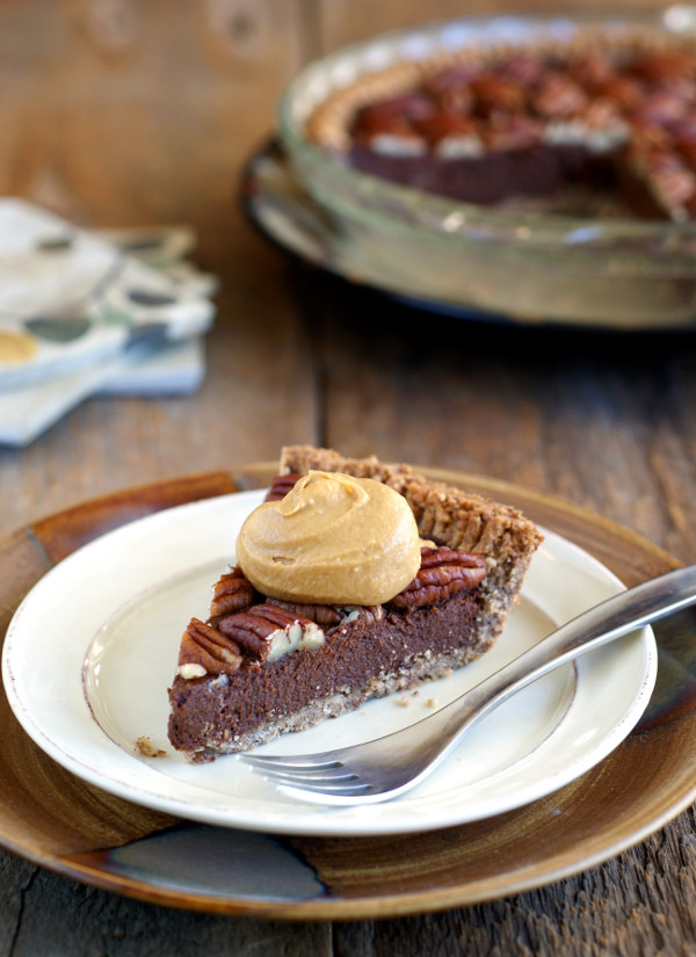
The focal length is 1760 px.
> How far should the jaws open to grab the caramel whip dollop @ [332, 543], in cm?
about 5 cm
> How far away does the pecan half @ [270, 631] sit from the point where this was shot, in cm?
about 48 cm
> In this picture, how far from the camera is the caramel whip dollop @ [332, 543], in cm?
about 49 cm
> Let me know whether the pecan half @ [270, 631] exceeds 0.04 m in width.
no
